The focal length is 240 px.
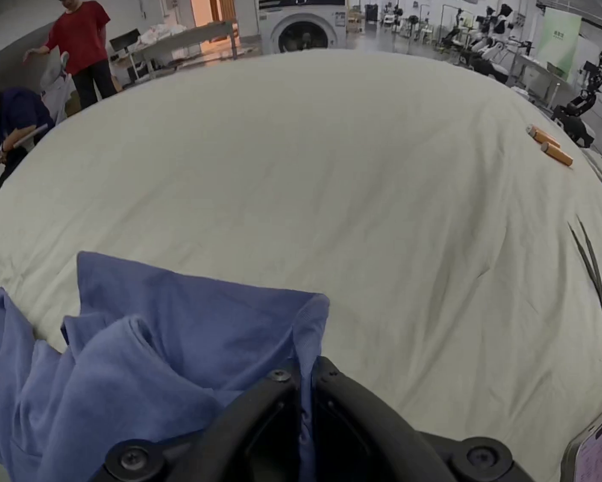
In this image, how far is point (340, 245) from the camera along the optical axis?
0.532 ft

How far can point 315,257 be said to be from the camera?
0.518ft

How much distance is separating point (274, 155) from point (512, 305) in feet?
0.789

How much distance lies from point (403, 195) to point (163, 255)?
198 mm

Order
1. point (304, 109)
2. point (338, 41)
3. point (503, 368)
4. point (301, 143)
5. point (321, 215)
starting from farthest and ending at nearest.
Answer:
1. point (338, 41)
2. point (304, 109)
3. point (301, 143)
4. point (321, 215)
5. point (503, 368)

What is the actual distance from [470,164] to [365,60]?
49.3cm

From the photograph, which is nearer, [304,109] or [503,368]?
[503,368]

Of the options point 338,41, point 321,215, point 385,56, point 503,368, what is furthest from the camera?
point 338,41

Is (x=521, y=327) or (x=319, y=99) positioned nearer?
(x=521, y=327)

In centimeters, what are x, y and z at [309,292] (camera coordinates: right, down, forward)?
(0.5, 2.8, 13.1)

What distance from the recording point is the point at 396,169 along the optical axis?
8.18 inches

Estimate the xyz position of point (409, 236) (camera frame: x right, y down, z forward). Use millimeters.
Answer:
(77, -4, 161)

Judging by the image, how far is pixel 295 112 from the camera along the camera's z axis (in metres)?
0.295

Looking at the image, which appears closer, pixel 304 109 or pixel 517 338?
pixel 517 338

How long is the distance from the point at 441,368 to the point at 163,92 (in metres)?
0.741

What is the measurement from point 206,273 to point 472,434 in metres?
0.194

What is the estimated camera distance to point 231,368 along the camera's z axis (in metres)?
0.103

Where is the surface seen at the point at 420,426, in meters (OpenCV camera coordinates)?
(0.061, 0.095, 0.090)

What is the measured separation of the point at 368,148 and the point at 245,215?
14.1 centimetres

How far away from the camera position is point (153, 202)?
0.211 metres

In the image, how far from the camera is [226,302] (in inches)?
4.76

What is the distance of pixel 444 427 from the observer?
0.286ft

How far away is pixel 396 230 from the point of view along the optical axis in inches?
6.52
